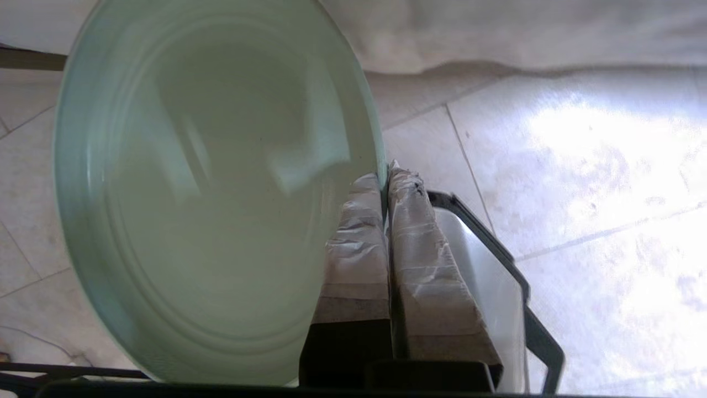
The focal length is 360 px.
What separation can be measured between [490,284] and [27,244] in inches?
43.56

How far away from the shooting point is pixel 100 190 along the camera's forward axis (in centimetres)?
19.8

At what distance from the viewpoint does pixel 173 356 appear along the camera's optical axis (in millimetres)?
194

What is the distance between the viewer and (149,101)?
0.191m

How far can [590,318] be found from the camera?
69.0 cm

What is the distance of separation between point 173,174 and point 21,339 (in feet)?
4.078

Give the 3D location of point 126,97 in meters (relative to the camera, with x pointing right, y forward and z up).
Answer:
(-0.123, 0.190, 0.056)

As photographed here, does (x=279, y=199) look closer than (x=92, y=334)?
Yes

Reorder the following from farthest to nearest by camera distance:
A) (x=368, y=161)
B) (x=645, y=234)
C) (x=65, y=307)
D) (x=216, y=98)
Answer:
1. (x=65, y=307)
2. (x=645, y=234)
3. (x=216, y=98)
4. (x=368, y=161)

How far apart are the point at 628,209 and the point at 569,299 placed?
19.8cm

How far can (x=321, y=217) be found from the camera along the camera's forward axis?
0.182 meters

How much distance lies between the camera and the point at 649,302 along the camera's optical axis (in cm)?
66.1

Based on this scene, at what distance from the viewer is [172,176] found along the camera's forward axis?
199 millimetres

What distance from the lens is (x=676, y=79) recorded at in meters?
0.553

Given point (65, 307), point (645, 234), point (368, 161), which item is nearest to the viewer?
point (368, 161)

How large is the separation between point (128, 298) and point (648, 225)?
0.770m

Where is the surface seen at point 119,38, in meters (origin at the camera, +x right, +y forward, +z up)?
(-0.118, 0.176, 0.081)

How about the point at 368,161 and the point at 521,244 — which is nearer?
the point at 368,161

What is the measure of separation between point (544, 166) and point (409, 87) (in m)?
0.275

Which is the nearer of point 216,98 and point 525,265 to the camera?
point 216,98

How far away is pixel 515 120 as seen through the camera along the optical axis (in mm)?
611

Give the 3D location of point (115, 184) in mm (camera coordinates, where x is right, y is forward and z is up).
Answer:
(-136, 199, 9)

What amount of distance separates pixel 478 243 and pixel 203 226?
341 mm
